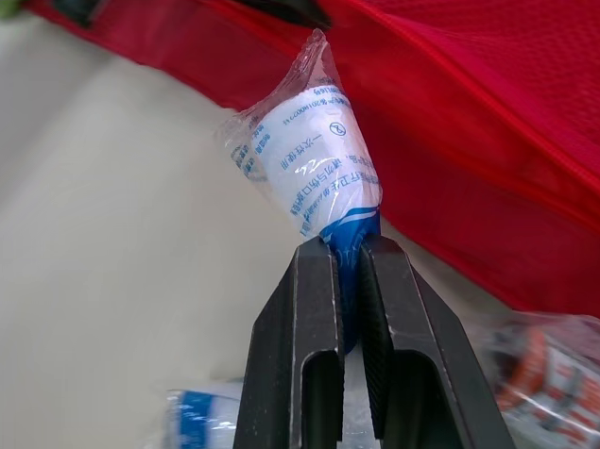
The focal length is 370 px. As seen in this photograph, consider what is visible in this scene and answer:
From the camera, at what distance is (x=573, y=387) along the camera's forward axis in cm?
9.8

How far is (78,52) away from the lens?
0.649ft

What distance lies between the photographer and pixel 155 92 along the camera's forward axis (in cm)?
17.8

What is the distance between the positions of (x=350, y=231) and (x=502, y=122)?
0.241ft

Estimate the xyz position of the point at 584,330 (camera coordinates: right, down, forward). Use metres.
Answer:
(0.081, 0.030, 0.102)

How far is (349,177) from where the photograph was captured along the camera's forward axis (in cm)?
9.1

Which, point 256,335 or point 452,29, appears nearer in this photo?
point 256,335

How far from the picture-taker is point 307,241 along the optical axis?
9.0cm

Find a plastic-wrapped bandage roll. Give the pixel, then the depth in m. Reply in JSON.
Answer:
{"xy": [315, 155], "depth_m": 0.094}

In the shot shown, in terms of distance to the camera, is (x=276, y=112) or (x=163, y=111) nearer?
(x=276, y=112)

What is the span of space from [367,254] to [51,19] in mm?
231

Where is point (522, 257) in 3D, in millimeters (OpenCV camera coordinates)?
(74, 11, 119)

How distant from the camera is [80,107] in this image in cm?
18.7

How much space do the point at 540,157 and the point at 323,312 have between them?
9.7cm

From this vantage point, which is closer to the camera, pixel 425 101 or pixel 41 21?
pixel 425 101

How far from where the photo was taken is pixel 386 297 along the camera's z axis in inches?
2.61

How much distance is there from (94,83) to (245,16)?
9.1 centimetres

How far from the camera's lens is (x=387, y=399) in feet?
0.207
